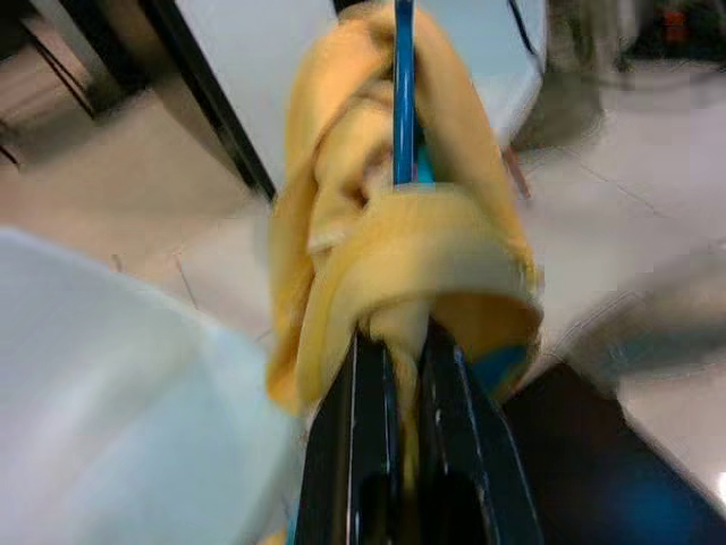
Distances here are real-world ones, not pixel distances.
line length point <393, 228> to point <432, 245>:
9 mm
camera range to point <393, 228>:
92 mm
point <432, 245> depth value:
88 mm
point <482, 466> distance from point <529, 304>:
42 mm
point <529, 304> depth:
98 mm
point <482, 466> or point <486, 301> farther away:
Point <486, 301>
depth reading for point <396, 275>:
85 mm
